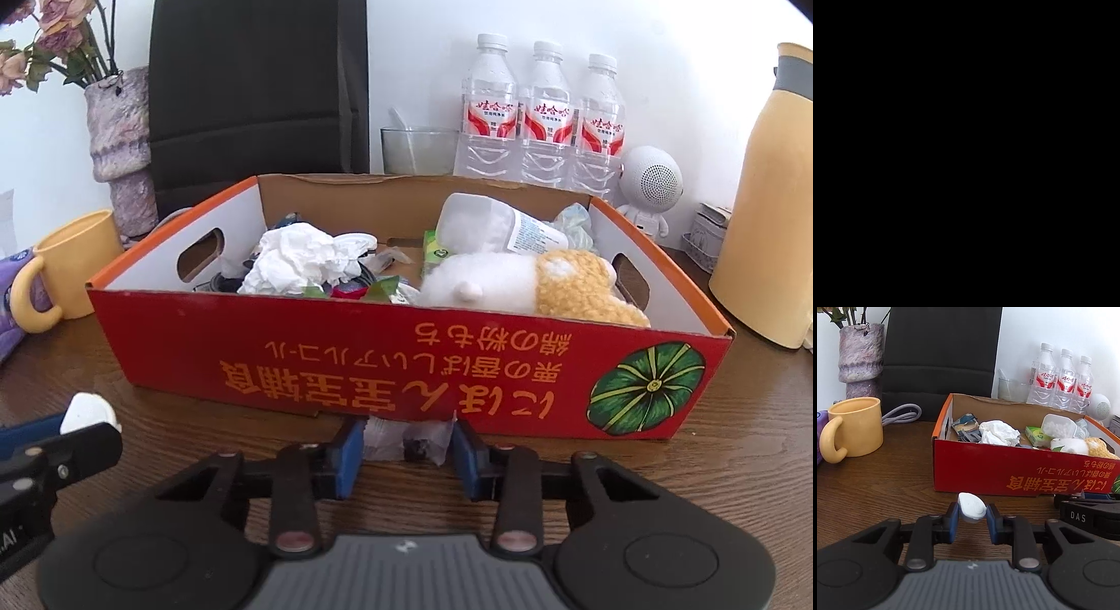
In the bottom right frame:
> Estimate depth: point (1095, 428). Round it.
Approximately 36 cm
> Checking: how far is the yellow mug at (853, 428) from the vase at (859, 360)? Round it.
Approximately 23 cm
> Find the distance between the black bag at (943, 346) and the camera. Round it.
Approximately 36 cm
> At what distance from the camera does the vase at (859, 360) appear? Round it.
Approximately 36 cm
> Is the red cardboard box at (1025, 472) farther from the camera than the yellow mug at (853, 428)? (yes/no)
No
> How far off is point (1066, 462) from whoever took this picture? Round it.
Approximately 20 cm
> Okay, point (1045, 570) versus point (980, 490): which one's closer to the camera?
Point (1045, 570)
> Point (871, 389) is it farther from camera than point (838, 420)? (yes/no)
Yes
